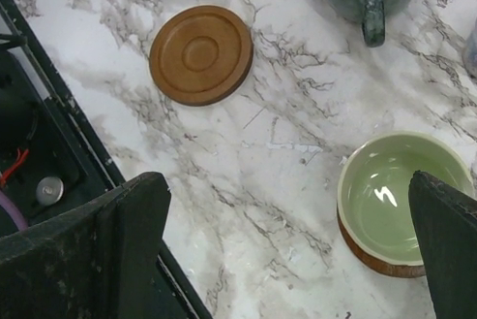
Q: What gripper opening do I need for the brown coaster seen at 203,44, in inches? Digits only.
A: 4.3
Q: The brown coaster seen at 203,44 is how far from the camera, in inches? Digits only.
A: 17.1
